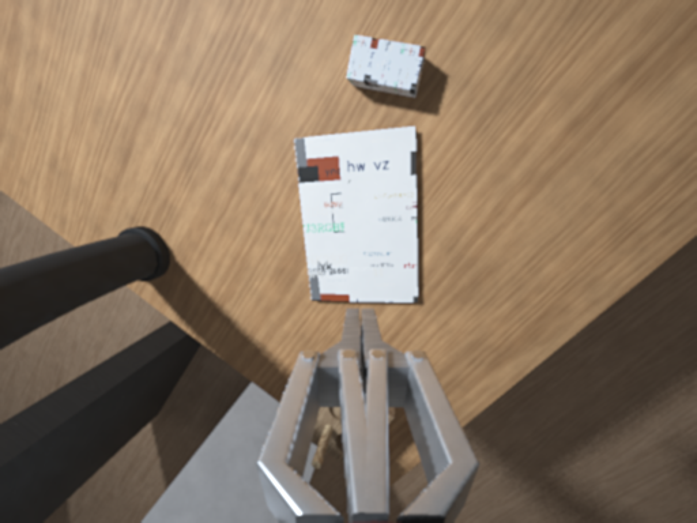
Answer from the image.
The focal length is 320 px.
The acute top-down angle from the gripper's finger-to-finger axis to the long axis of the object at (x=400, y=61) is 12 degrees.
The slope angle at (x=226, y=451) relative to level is 90 degrees.
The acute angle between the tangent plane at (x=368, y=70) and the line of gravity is 90 degrees.
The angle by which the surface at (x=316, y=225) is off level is 0 degrees.
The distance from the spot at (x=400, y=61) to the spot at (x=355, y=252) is 23 cm.
